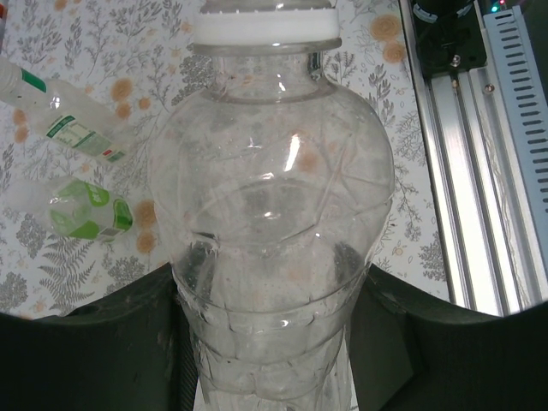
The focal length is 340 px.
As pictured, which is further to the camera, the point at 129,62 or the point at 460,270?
the point at 129,62

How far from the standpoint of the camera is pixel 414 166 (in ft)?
1.286

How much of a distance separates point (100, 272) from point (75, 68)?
35.8cm

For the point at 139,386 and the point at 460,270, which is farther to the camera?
the point at 460,270

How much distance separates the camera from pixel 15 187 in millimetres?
329

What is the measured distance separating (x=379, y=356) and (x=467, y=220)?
342 millimetres

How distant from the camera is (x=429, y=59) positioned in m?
0.403

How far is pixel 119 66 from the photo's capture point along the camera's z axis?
1.792 ft

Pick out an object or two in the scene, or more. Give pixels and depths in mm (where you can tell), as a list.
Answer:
- white ring [265,30]
- short clear bottle [274,214]
- aluminium rail [479,154]: 377 mm

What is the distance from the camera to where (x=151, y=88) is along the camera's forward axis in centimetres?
51.9

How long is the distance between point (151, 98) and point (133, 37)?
13.0cm

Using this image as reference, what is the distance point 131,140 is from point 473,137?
1.489ft

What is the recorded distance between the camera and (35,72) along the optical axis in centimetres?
59.6

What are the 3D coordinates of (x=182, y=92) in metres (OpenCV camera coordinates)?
(-0.132, -0.170, 0.501)

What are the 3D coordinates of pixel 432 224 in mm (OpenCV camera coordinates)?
(181, 21, 374)

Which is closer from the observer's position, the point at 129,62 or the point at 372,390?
the point at 372,390

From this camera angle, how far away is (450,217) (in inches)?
14.59

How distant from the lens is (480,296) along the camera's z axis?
0.347m
